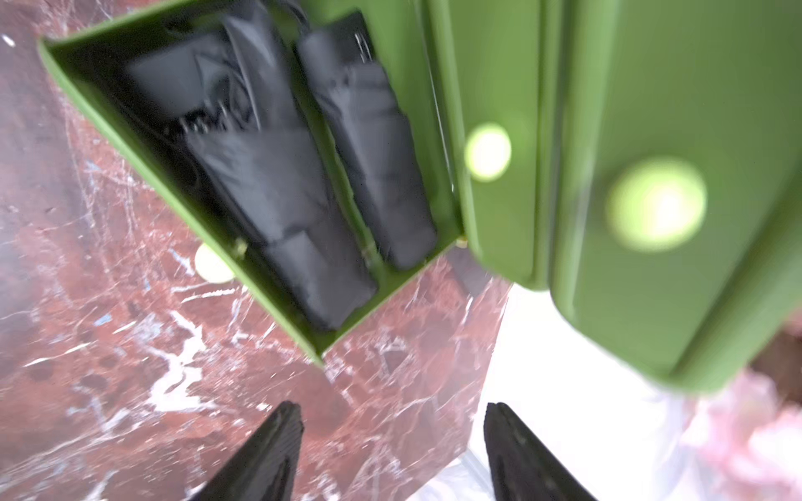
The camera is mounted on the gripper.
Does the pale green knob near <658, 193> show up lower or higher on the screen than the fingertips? higher
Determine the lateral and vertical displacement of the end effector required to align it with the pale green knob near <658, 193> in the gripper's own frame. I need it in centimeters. right: 7.9 cm / up: 6.5 cm
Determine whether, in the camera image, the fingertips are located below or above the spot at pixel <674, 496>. above
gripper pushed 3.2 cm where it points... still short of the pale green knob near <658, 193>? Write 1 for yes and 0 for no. 0
